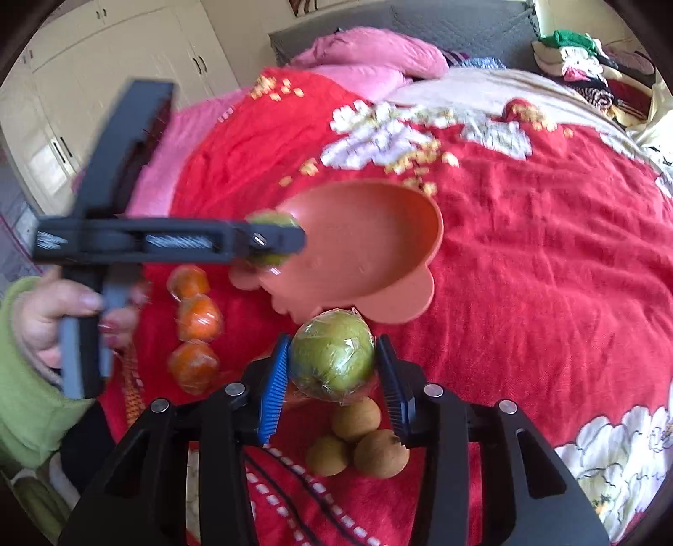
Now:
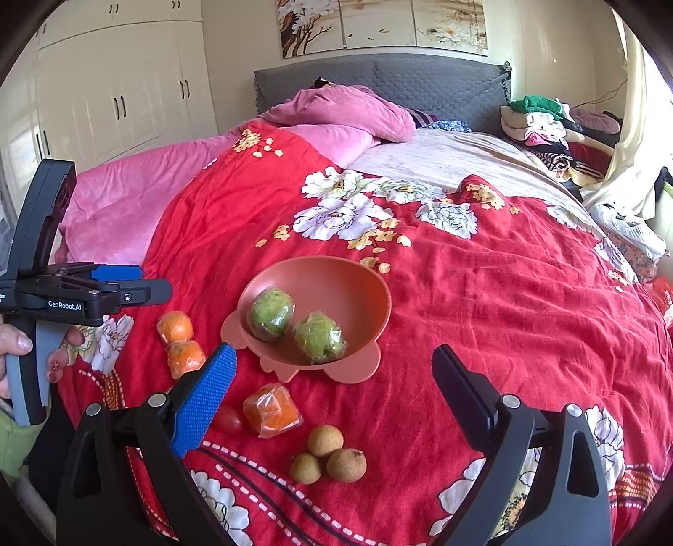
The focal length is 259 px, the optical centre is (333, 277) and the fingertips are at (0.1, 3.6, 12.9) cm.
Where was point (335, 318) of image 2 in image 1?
[372, 248]
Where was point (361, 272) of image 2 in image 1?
[403, 193]
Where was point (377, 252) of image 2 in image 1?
[420, 173]
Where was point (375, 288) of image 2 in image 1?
[422, 208]
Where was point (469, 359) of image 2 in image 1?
[549, 298]
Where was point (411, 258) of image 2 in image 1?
[461, 178]
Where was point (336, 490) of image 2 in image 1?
[365, 486]
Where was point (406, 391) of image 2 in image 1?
[468, 345]
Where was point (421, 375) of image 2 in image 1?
[489, 320]
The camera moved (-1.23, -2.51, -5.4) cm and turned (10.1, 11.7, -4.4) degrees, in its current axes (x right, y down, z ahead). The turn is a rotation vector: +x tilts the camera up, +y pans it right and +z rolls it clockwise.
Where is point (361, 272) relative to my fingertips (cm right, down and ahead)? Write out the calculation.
In image 1: (403, 193)
Lens distortion: too large to triangulate
Estimated depth: about 27.2 cm
Right of the camera = (x - centre x) * depth / focal length = (361 - 333) * 27.2 / 259 = 2.9 cm
Down from the camera = (y - centre y) * depth / focal length = (272 - 277) * 27.2 / 259 = -0.5 cm
From the fingertips = (right, down, depth) - fingertips = (2.9, -0.5, 27.2) - (0.1, 3.6, 12.9) = (2.8, -4.1, 14.3) cm
Between the fingers? no
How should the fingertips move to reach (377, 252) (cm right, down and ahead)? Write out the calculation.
In image 1: (420, 173)
Lens distortion: too large to triangulate
Estimated depth: about 32.0 cm
Right of the camera: about 5.6 cm
Down from the camera: about -3.1 cm
From the fingertips = (right, down, depth) - fingertips = (5.6, -3.1, 32.0) - (0.1, 3.6, 12.9) = (5.5, -6.7, 19.1) cm
Between the fingers? no
